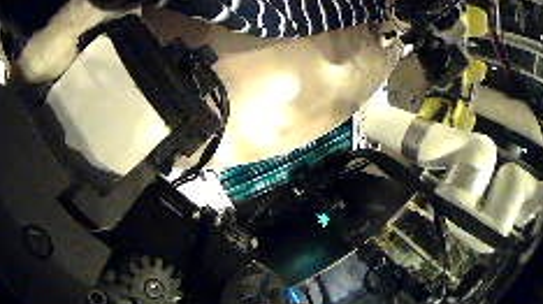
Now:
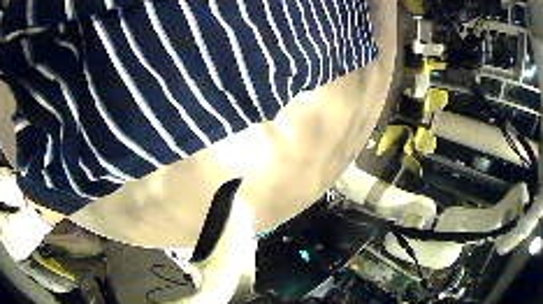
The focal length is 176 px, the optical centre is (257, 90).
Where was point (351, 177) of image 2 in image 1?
[384, 116]
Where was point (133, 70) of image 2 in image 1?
moved
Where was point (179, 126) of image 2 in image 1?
moved
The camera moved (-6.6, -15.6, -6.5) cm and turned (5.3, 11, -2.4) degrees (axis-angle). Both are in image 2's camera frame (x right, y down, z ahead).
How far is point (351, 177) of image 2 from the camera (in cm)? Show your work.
In image 1: (384, 116)
Lens distortion: too large to triangulate
Depth: about 44.3 cm
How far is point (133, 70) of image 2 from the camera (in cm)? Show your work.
In image 1: it moved, so can't triangulate
Depth: about 12.3 cm
